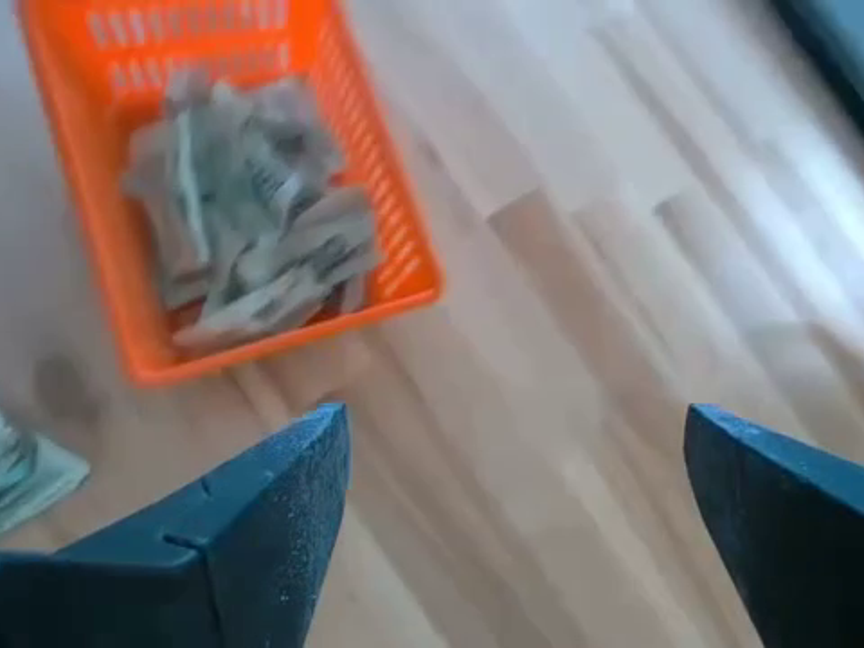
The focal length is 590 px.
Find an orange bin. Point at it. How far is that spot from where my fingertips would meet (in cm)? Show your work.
Where the fingertips would meet: at (524, 425), depth ≈ 10.9 cm
Orange bin: at (110, 45), depth ≈ 23.3 cm
Forward = object depth - fingertip depth = 23.3 - 10.9 = 12.4 cm
Right of the fingertips ≈ -15.5 cm
Down from the fingertips ≈ -13.1 cm
Distance = sqrt(forward^2 + right^2 + down^2) = sqrt(12.4^2 + (-15.5)^2 + (-13.1)^2) = 23.8 cm
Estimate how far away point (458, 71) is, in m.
0.317
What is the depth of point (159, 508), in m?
0.067
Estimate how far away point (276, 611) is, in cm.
7.6
